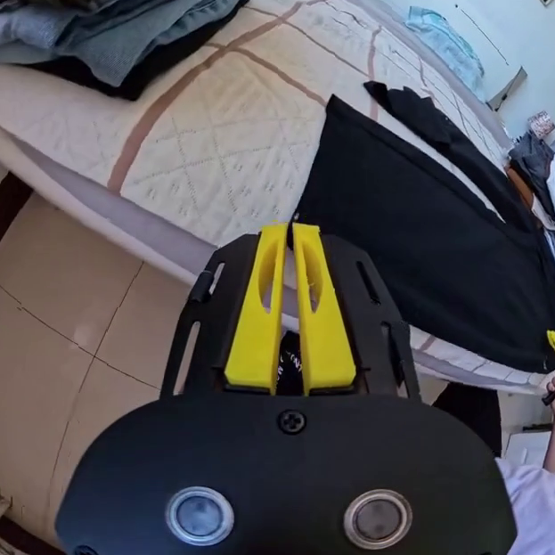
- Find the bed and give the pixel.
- (206, 142)
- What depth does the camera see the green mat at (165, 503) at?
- I can't find the green mat in this picture.
